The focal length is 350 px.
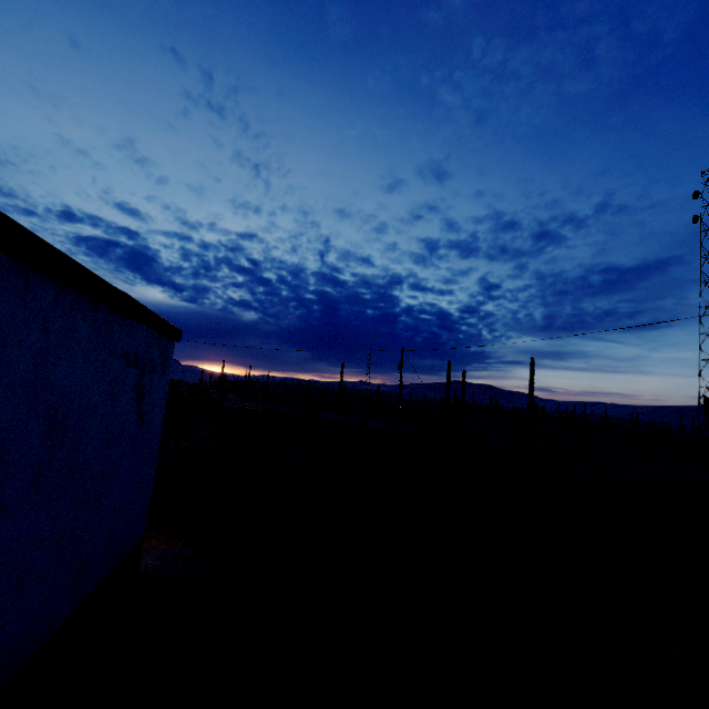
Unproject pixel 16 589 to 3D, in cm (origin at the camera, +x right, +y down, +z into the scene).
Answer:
(-334, 233, 350)

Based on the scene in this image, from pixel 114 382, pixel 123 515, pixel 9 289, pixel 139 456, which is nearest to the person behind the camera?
pixel 9 289

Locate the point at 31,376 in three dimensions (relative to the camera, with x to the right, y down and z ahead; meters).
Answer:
(-3.06, 0.20, 3.36)

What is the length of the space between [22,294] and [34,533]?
8.18 ft

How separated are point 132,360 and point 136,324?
0.58m

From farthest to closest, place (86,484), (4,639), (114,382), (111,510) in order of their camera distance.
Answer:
(111,510) → (114,382) → (86,484) → (4,639)

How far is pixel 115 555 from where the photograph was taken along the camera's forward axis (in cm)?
588

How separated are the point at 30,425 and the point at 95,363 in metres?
1.23

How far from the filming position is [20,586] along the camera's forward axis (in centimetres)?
356

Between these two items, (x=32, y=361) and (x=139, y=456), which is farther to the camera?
(x=139, y=456)

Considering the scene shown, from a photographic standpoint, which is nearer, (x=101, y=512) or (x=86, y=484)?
(x=86, y=484)

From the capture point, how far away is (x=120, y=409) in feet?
17.7

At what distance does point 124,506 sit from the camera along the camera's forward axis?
6012mm

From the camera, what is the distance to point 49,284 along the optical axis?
11.3 feet

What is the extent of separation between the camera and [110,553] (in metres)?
5.65

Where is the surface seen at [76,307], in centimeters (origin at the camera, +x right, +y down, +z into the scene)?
(-310, -53, 396)

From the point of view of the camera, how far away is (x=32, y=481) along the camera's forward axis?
11.7ft

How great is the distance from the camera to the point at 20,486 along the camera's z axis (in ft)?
11.1

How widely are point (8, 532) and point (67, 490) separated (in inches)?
36.1

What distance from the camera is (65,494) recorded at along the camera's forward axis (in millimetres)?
4184

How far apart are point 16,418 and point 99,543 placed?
120 inches

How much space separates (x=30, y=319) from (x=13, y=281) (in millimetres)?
396

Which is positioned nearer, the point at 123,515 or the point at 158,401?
the point at 123,515
